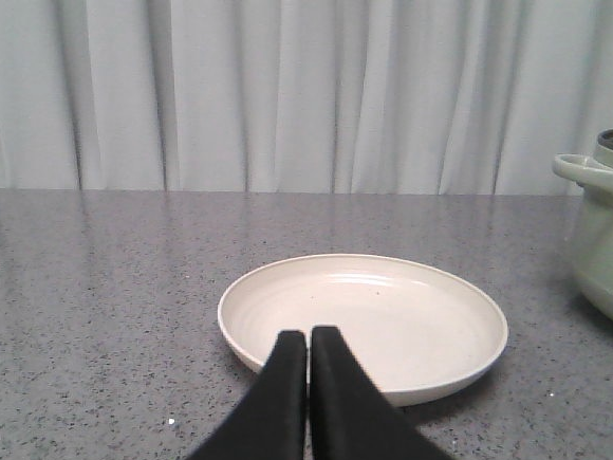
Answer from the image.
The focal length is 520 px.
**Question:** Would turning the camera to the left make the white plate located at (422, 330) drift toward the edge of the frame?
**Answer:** yes

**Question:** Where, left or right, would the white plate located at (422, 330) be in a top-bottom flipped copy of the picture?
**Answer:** right

